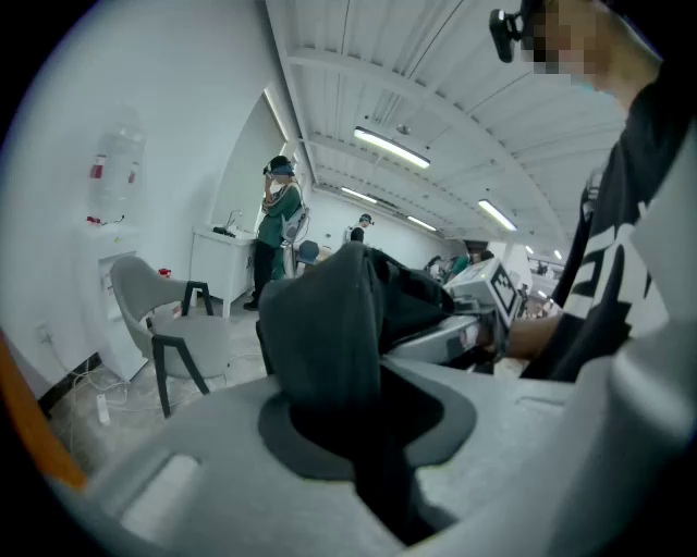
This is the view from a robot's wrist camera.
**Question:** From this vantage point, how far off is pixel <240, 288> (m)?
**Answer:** about 2.07 m

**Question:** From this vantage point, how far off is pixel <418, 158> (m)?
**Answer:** about 2.53 m

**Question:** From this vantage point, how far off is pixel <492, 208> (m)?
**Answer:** about 3.09 m

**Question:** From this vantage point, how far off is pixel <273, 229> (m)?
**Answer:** about 2.11 m

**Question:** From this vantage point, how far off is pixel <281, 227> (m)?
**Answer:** about 2.17 m

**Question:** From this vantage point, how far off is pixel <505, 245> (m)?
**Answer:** about 4.86 m

